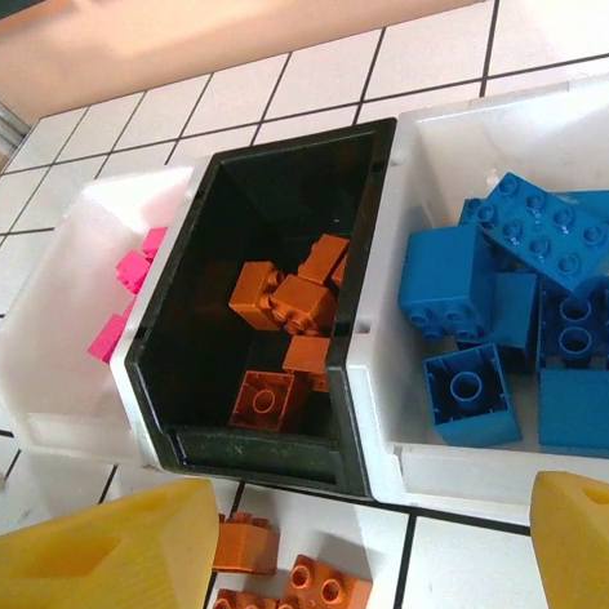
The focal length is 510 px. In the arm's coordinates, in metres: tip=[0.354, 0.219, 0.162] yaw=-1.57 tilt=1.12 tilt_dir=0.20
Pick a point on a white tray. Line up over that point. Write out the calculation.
White tray: pixel (567, 142)
Spot straight below the gripper: (510, 594)
Error right in the picture ≈ 0.069 m
Error up in the picture ≈ 0.179 m
Picture right, in the arm's axes = (cos(yaw), sin(yaw)) = (cos(-1.57), sin(-1.57)) = (0.001, -1.000)
Picture up, in the arm's axes = (-sin(yaw), cos(yaw)) = (1.000, 0.001)
Move = error right * picture right + error up * picture up = 0.069 * (0.001, -1.000) + 0.179 * (1.000, 0.001) = (0.179, -0.069) m
New position = tip + move = (0.354, 0.219) + (0.179, -0.069) = (0.533, 0.150) m
Distance to move = sqrt(0.179^2 + (-0.069)^2) = 0.192 m
Lined up to begin with (within 0.02 m)? 0.192 >= 0.02, so no
